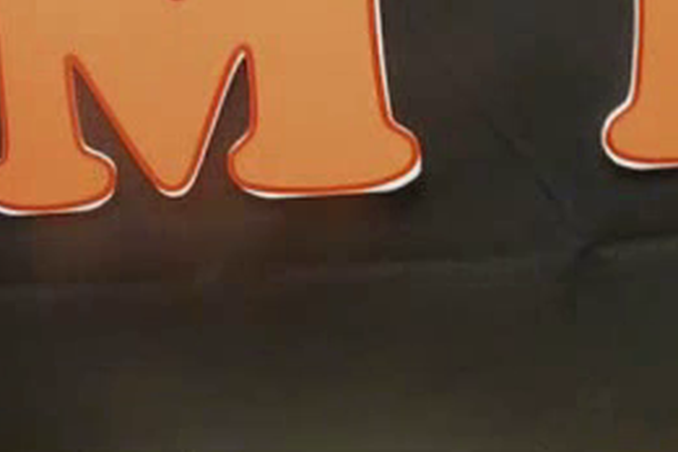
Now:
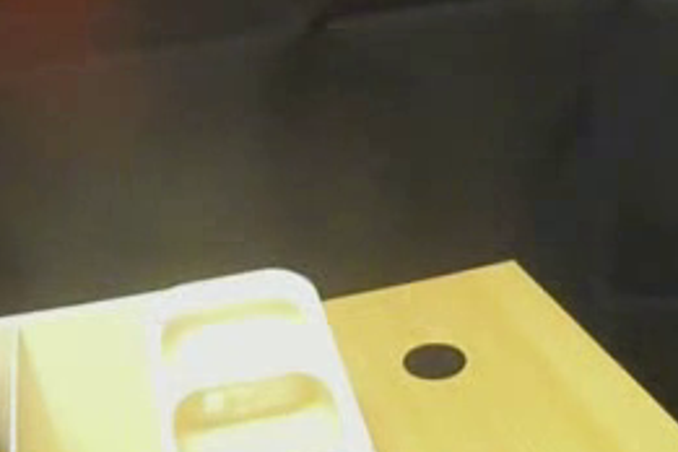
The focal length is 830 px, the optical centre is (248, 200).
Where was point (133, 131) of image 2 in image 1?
[413, 329]
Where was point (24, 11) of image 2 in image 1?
[326, 214]
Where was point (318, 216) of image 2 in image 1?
[568, 422]
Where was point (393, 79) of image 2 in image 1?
[653, 296]
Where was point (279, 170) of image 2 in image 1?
[539, 373]
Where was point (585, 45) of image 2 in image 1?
out of view
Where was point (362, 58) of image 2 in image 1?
[628, 276]
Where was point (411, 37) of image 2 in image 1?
[674, 258]
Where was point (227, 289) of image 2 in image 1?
out of view
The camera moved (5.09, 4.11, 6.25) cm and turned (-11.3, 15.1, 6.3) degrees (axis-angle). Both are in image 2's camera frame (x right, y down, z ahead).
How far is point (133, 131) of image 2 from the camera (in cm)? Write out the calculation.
Match in image 1: (413, 329)
Lens distortion: too large to triangulate
Depth by eye ≈ 65.5 cm
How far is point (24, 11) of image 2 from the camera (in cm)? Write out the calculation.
Match in image 1: (326, 214)
Lens distortion: too large to triangulate
Depth by eye ≈ 58.5 cm
